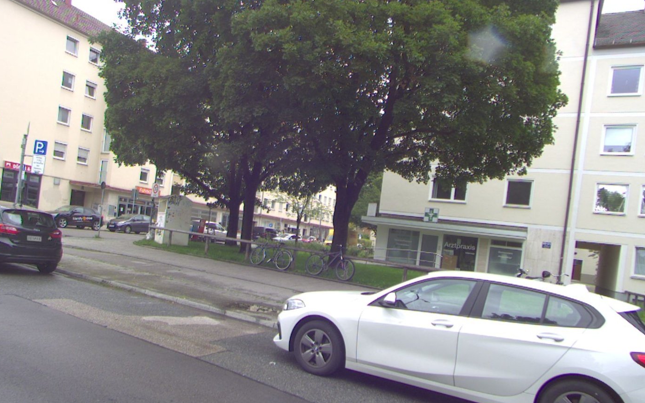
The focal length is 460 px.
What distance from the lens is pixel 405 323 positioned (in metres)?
4.96

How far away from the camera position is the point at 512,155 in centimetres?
1613

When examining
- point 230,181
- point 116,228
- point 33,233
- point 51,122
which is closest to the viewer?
point 33,233

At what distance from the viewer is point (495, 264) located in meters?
26.5

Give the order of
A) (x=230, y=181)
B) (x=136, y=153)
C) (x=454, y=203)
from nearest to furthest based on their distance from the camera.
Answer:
(x=136, y=153)
(x=230, y=181)
(x=454, y=203)

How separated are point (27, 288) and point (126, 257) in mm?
6061

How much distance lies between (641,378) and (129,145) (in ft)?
56.4

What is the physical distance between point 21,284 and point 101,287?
1.63m

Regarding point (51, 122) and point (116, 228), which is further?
point (51, 122)

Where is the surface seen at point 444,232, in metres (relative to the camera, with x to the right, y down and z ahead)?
(7.15, 1.80, 27.85)

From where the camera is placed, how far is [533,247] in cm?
2580

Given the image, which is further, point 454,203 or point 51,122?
point 51,122

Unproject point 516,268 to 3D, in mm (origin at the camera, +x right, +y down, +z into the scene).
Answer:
(10637, 3616, 26024)

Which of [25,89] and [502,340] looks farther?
[25,89]

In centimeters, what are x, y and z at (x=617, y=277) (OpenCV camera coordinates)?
(1492, 376, 2435)

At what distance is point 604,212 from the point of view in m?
24.6

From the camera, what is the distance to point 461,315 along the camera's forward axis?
19.4 ft

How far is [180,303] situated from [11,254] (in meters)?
3.74

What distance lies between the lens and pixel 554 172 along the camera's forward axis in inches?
1017

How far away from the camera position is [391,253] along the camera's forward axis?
95.3 feet

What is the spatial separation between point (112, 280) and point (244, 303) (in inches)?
125

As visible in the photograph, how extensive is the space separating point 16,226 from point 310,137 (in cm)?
809

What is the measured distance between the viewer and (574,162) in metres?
25.4
